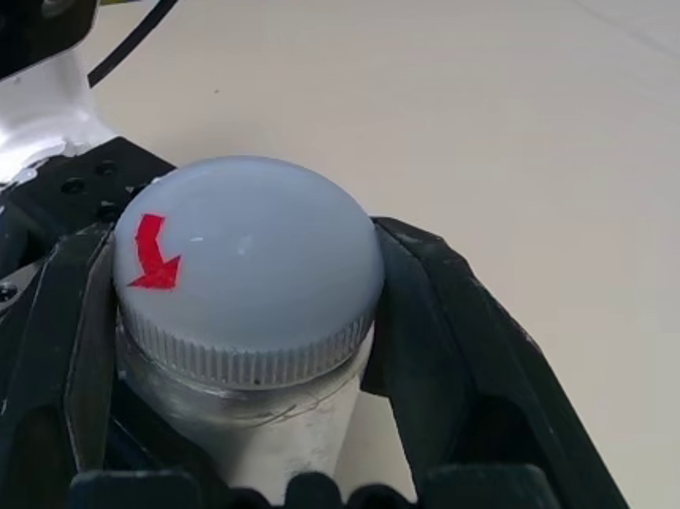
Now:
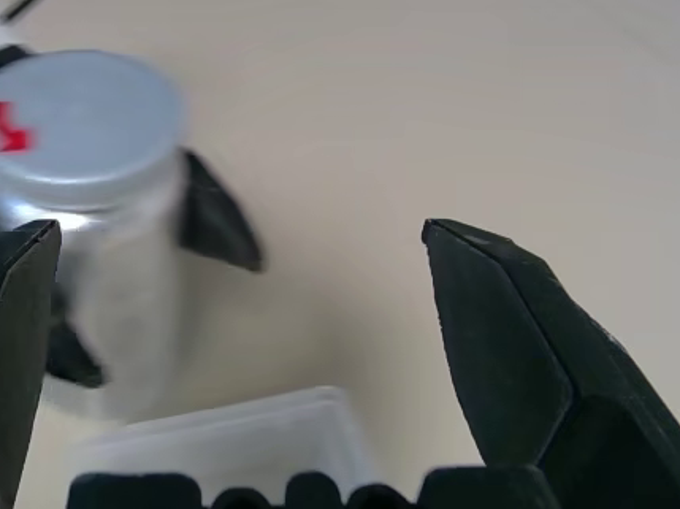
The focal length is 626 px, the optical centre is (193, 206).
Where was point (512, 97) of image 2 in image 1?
[619, 161]
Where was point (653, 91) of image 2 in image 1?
out of view
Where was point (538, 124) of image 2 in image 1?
[658, 191]
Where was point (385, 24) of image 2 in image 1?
[458, 84]
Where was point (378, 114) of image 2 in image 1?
[471, 186]
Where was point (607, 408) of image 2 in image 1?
on the gripper
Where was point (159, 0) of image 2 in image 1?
[209, 67]
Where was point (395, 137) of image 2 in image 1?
[496, 212]
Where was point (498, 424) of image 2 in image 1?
on the gripper
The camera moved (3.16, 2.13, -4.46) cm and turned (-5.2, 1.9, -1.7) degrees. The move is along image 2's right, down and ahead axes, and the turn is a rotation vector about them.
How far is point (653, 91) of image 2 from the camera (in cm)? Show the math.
Match in image 1: out of view, so can't triangulate
Estimated depth ≈ 44.0 cm
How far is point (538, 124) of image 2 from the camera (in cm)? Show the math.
Match in image 1: (658, 191)
Lens distortion: too large to triangulate
Estimated depth ≈ 41.5 cm
